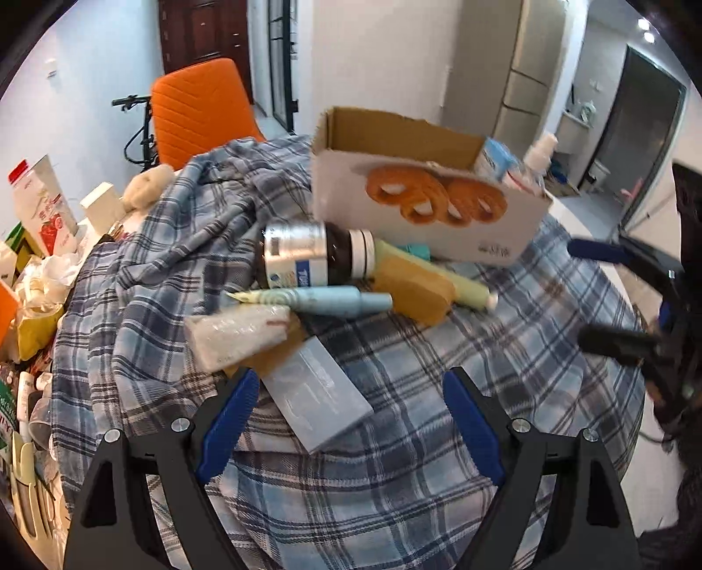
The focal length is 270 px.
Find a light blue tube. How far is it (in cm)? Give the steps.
Pixel: (325, 301)
Edges: (240, 302), (392, 302)
Size in pixels = 392 - 240 = 152 px
Actual size ≈ 10.4 cm
Distance from the camera = focal length × actual size / size in pixels = 270 × 10.4 / 152 = 18.5 cm
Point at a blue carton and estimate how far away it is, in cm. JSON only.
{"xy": [496, 160], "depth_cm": 23.0}
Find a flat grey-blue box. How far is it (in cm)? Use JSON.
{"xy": [320, 395], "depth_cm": 15.2}
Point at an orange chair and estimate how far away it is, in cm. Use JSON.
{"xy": [202, 110], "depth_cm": 72.1}
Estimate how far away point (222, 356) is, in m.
0.122
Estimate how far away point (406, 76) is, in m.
1.232
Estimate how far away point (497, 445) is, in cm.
6.2
